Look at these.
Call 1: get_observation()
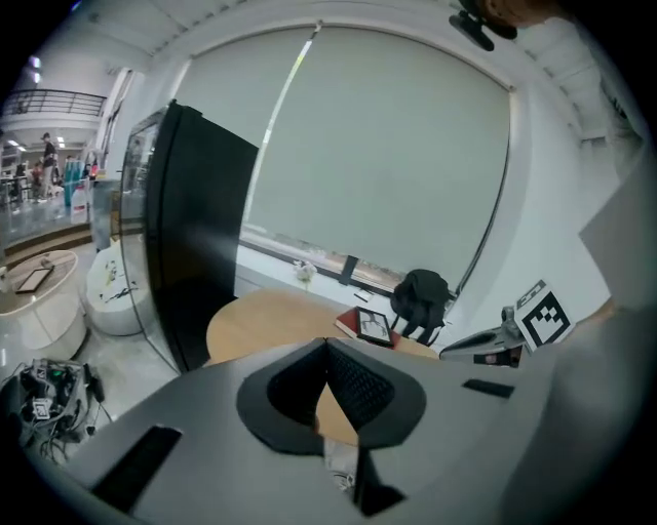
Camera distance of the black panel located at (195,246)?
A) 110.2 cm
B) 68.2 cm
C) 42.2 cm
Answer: C) 42.2 cm
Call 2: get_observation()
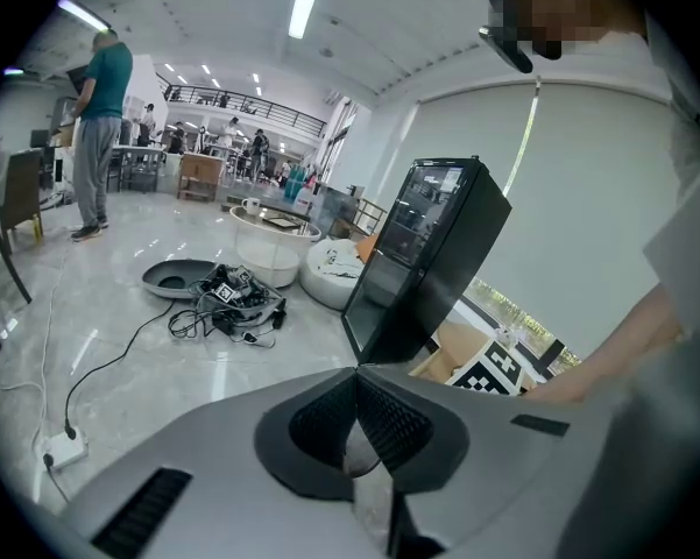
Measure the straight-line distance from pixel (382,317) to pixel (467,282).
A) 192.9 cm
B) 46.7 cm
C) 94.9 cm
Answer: B) 46.7 cm
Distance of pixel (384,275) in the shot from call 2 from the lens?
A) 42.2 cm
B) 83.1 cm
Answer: B) 83.1 cm
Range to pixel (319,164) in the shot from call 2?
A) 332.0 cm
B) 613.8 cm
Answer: B) 613.8 cm
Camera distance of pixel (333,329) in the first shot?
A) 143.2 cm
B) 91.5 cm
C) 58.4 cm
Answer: C) 58.4 cm
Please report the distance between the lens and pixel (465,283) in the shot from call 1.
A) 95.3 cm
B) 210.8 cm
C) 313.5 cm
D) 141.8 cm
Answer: A) 95.3 cm
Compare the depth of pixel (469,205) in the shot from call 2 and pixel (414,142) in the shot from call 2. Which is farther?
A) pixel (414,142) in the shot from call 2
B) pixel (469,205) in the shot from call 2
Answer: A) pixel (414,142) in the shot from call 2
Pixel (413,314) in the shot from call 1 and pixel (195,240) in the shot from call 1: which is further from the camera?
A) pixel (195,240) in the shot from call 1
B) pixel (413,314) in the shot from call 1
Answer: B) pixel (413,314) in the shot from call 1
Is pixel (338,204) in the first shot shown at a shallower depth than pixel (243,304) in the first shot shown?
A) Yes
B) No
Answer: B) No
